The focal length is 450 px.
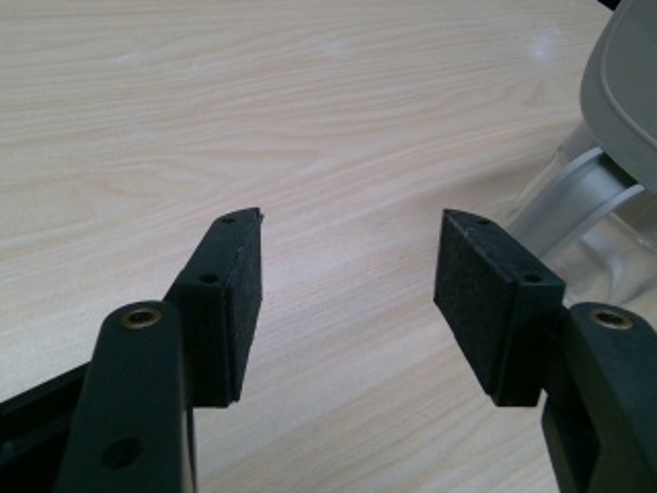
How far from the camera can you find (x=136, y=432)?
52 millimetres

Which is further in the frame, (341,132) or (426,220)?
(341,132)

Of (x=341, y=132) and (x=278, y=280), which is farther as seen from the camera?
(x=341, y=132)

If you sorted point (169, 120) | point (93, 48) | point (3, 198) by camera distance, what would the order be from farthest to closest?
point (93, 48) > point (169, 120) > point (3, 198)

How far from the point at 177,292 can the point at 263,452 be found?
0.339 ft

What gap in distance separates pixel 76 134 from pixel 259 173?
9.5 centimetres

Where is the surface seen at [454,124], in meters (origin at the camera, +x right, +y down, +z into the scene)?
(0.090, -0.087, 0.318)

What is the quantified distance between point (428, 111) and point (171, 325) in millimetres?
286

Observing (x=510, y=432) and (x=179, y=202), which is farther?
(x=179, y=202)

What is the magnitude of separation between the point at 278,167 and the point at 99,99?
10.6cm

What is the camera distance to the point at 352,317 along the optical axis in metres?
0.201

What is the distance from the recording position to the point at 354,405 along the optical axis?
0.580 feet

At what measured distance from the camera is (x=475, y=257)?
9.3cm

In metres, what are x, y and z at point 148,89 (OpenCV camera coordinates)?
(-0.106, -0.093, 0.258)

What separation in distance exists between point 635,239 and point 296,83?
21.6 centimetres

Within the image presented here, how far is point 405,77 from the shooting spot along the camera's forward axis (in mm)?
339

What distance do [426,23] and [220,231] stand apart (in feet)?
1.263

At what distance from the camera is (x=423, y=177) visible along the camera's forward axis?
10.76 inches

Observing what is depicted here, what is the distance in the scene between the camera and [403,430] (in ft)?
0.576

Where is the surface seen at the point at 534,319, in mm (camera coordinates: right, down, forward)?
(37, 13, 80)

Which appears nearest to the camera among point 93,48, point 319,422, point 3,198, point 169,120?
point 319,422

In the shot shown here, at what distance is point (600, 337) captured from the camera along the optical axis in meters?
0.068

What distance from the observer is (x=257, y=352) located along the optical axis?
0.180m
